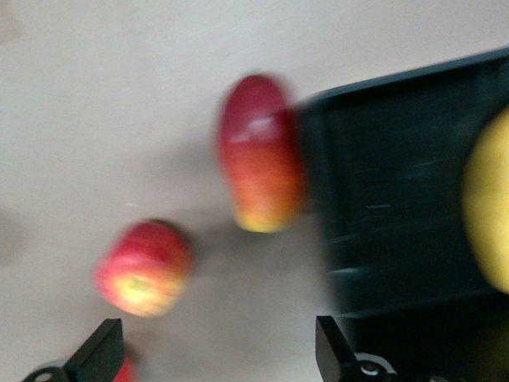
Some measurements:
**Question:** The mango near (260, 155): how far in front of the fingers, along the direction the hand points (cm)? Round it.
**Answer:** 6 cm.

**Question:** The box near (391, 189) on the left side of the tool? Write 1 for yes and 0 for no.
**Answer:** 0

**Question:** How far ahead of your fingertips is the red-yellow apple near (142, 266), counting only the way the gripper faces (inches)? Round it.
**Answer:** 3 in.

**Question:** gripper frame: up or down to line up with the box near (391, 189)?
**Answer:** Up.

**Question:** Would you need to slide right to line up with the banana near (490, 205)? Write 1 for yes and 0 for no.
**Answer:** 1

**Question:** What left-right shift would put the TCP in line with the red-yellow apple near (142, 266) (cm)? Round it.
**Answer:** 6 cm left.

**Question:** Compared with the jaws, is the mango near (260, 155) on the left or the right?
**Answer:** Right.

